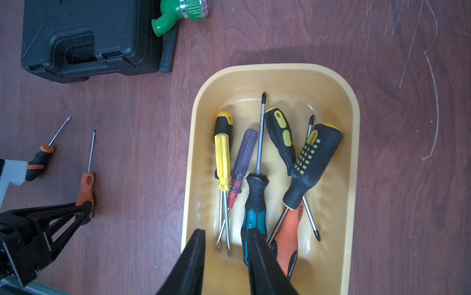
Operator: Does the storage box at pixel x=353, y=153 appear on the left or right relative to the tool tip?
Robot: Should be right.
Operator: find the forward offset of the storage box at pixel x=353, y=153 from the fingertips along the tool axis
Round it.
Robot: Approximately 7 centimetres.
